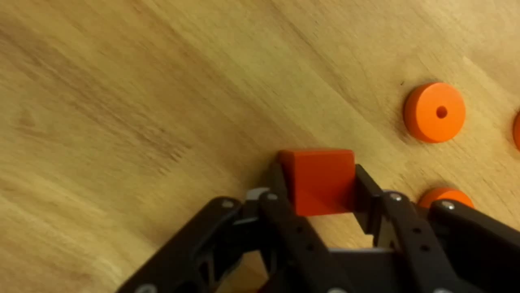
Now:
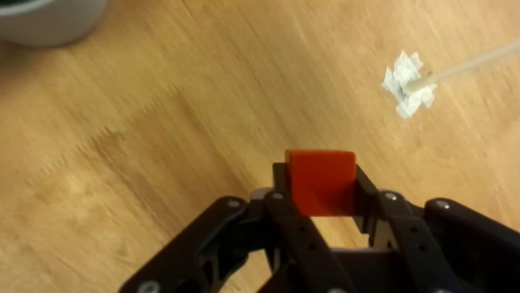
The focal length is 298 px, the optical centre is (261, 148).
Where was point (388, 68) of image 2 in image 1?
out of view
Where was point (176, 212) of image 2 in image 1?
[82, 65]
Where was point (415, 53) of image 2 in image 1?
out of view
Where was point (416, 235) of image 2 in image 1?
on the gripper
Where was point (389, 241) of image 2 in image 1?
on the gripper
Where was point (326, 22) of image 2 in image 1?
out of view
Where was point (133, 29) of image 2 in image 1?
out of view
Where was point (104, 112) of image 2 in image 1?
out of view
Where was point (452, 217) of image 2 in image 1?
on the gripper
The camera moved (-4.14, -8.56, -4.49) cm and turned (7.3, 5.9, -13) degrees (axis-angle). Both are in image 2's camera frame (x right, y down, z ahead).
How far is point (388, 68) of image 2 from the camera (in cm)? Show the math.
Same point in image 1: out of view, so can't triangulate
Depth by eye ≈ 23.8 cm
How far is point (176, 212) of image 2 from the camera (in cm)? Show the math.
Same point in image 1: (82, 65)
Lens distortion: small
Without the rotation = (82, 65) rotated by (-7.3, -5.9, 13) degrees = (66, 58)
Parallax in y = 58 − 212 = -154 px
Pixels from centre = 58 − 148 = -90 px
Depth = (focal length × move down − pixels from centre × move ahead) / parallax = (298 × (-8.56) − (-90) × (-4.49)) / (-154) = (-2550.88 − 404.1) / (-154) = -2954.98 / (-154) = 19.2 cm
